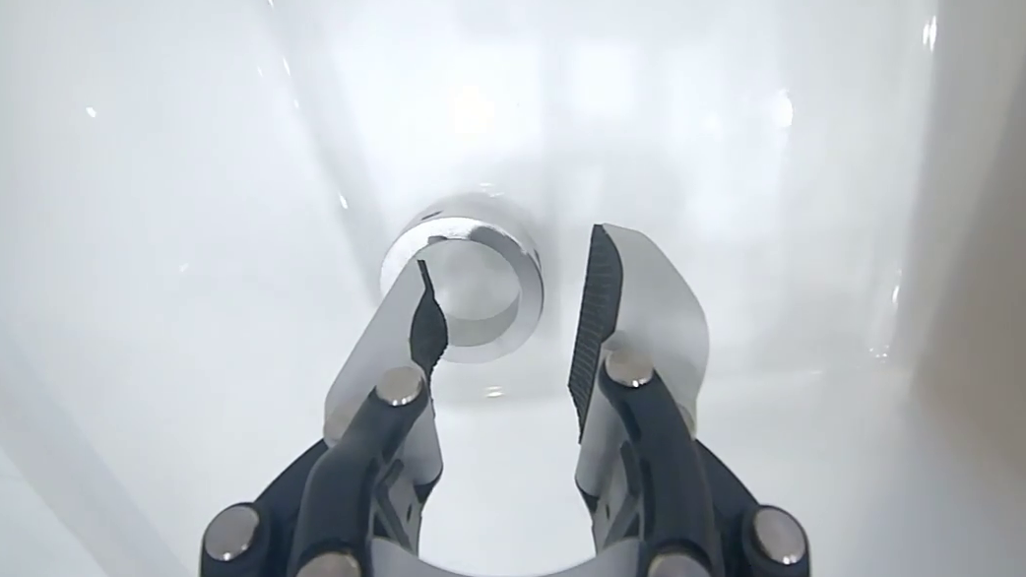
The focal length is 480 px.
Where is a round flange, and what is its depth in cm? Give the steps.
Location: (478, 248)
Edge pixels: (417, 218), (528, 337)
Apparent size = √((528 - 417)² + (337 - 218)²) = 163 px
Actual size ≈ 5.0 cm
Distance from the camera = focal length × actual size / apparent size = 480 × 5.0 / 163 = 14.7 cm
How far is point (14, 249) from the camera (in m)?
0.160
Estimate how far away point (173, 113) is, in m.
0.139
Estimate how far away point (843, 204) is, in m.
0.141
